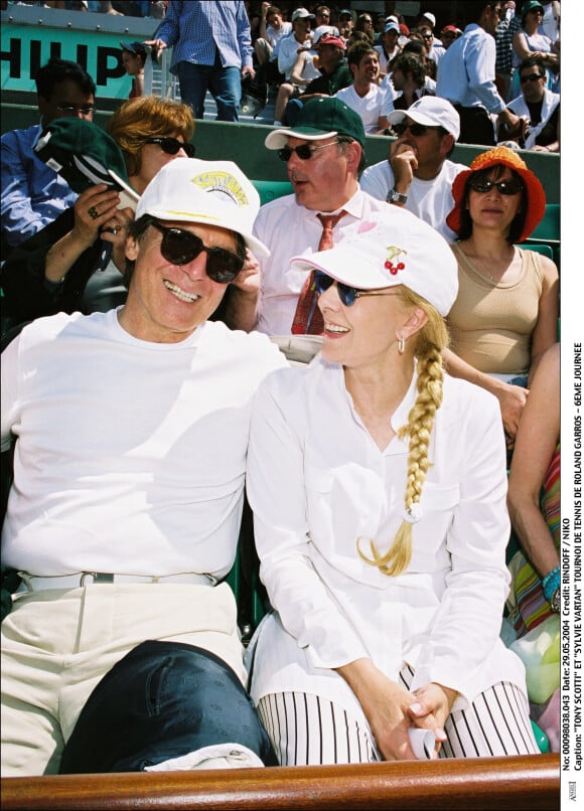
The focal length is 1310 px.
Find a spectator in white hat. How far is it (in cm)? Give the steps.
Position in the image: (384, 523)
Edges: (372, 217), (392, 757)
Size in the image = sqrt((392 - 372)^2 + (757 - 217)^2) = 540 px
Real size ≈ 88.6 cm
Depth = focal length * real size / size in the image = 1310 * 88.6 / 540 = 214.9 cm
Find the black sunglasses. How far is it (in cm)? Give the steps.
Position in the image: (191, 250)
Edges: (152, 224), (239, 272)
Size in the image = sqrt((239 - 152)^2 + (272 - 224)^2) = 99 px
Real size ≈ 15.9 cm
Depth = focal length * real size / size in the image = 1310 * 15.9 / 99 = 210.4 cm
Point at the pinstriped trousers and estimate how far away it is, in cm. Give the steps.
Position in the image: (356, 743)
Edges: (266, 728), (530, 724)
Size in the image = sqrt((530 - 266)^2 + (728 - 724)^2) = 264 px
Real size ≈ 40.7 cm
Depth = focal length * real size / size in the image = 1310 * 40.7 / 264 = 202.0 cm
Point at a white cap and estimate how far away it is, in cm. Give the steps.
Position in the image: (390, 259)
Edges: (293, 257), (456, 269)
Size in the image = sqrt((456 - 293)^2 + (269 - 257)^2) = 163 px
Real size ≈ 26.7 cm
Depth = focal length * real size / size in the image = 1310 * 26.7 / 163 = 214.6 cm
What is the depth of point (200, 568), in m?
2.135
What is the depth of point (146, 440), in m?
2.126
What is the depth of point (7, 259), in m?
1.998
